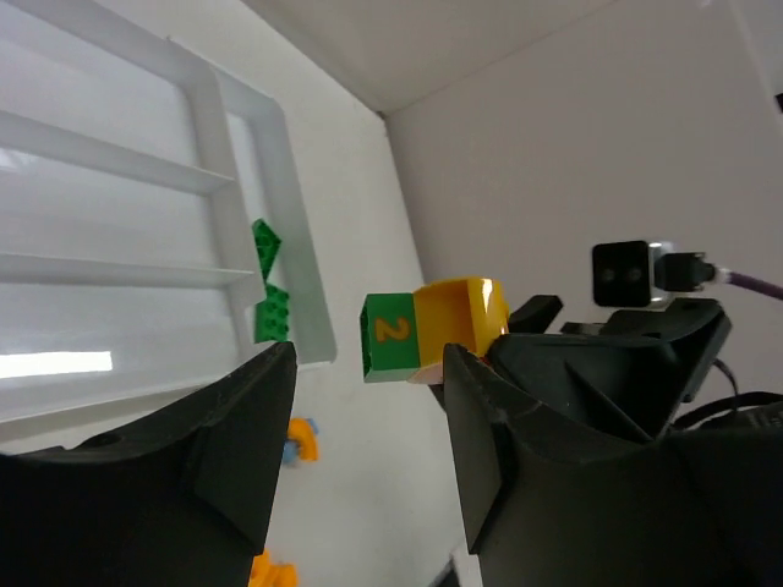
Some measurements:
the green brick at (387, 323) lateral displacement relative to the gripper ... 0.3 cm right
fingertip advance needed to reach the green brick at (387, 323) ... 3.4 cm
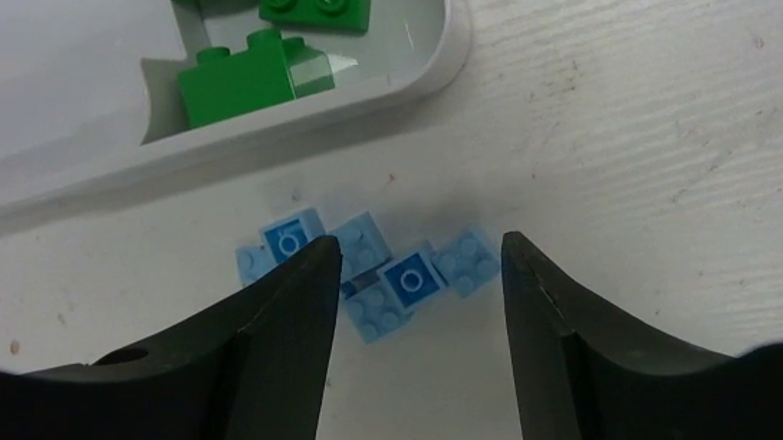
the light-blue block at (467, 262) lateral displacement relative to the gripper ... 1.4 cm right
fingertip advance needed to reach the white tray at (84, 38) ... 7.4 cm
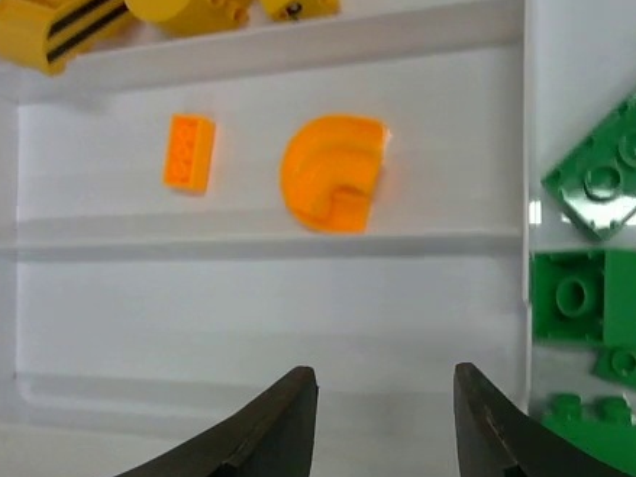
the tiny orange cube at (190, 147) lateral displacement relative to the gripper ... 8.8 cm left
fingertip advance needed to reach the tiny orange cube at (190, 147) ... 13.3 cm
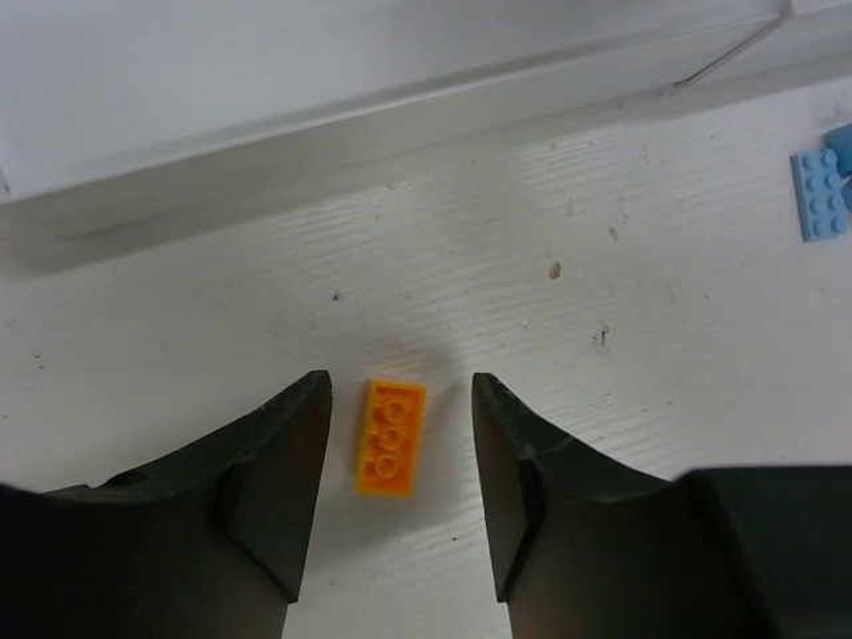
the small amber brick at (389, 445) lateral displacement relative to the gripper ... 0.5 cm left
